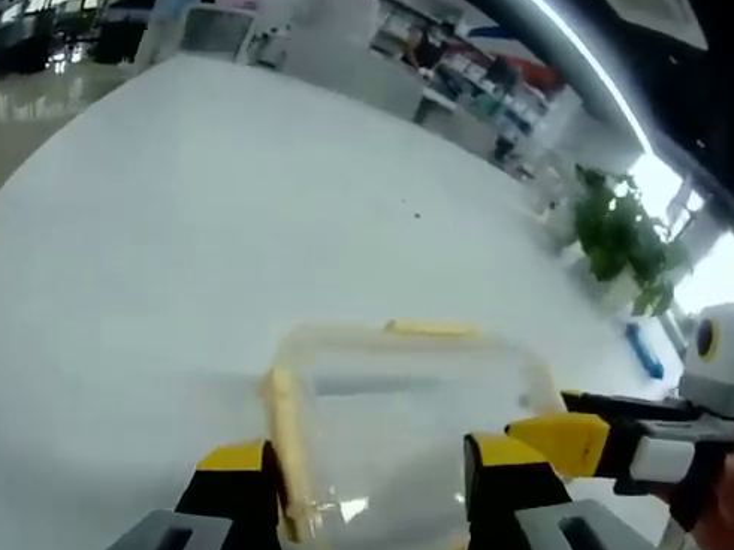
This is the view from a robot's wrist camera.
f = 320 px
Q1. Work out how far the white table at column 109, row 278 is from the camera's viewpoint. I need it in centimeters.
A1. Roughly 17.3 cm from the viewpoint.

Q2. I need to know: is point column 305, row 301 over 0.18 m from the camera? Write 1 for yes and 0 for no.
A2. 1

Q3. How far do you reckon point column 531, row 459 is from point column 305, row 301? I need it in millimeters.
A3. 201 mm

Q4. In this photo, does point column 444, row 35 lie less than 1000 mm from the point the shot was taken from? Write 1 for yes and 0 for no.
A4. 0

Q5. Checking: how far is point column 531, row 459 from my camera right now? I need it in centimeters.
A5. 7.5 cm, roughly.

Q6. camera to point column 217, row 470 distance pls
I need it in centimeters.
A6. Roughly 7.4 cm.

